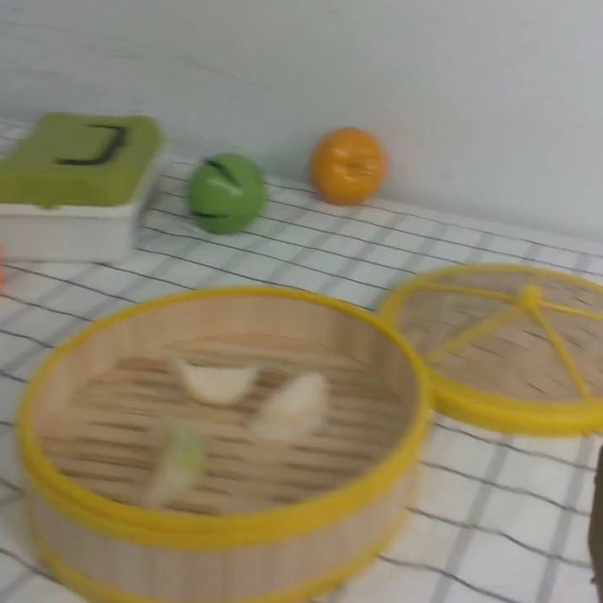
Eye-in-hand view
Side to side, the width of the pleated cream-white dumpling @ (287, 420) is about 3.3cm.
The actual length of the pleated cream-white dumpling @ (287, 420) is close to 4.9cm.
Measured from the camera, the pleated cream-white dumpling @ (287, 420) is 43.7cm away.
